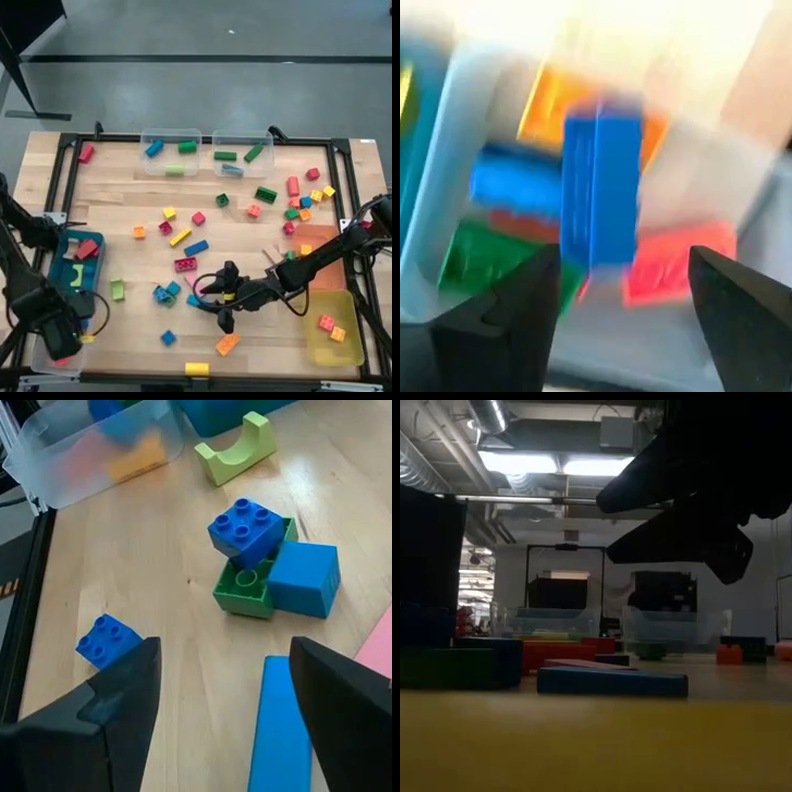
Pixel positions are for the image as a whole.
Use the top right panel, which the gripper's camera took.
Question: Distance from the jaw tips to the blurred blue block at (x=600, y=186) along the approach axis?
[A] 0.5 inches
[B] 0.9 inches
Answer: B

